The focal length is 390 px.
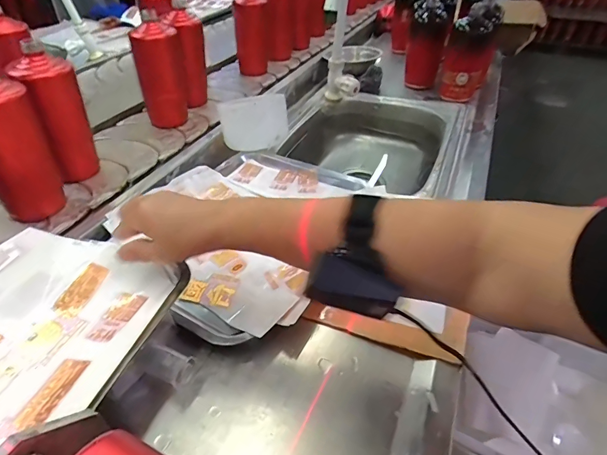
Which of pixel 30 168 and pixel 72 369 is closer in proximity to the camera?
pixel 72 369

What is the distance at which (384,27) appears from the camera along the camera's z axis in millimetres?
1628

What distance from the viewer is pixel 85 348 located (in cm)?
34.2

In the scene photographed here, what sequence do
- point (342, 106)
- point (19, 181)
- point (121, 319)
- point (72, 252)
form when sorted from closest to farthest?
point (121, 319)
point (72, 252)
point (19, 181)
point (342, 106)

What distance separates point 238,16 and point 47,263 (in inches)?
30.91

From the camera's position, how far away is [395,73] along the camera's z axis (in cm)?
108.8

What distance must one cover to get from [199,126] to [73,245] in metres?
0.397

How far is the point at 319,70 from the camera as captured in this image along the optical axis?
113.8 cm

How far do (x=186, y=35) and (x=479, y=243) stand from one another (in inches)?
28.25

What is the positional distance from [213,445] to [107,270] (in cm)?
20.7

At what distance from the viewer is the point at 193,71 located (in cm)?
80.9

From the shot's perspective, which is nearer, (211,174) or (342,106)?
(211,174)

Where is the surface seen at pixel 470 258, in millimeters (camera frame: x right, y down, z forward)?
(120, 22, 284)

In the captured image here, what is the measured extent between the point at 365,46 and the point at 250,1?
1.263 ft

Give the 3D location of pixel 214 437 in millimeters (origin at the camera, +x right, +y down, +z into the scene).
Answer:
(-77, 182, 333)

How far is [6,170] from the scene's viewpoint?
0.488 m

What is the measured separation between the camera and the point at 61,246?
435 millimetres

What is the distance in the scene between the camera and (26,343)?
0.350 meters

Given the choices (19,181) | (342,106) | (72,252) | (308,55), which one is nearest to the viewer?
(72,252)

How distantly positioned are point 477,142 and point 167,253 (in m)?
0.671

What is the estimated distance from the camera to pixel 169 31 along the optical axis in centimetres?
70.7

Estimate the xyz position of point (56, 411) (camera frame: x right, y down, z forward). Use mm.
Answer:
(-187, 139, 289)

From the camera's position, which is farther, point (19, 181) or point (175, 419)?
point (19, 181)
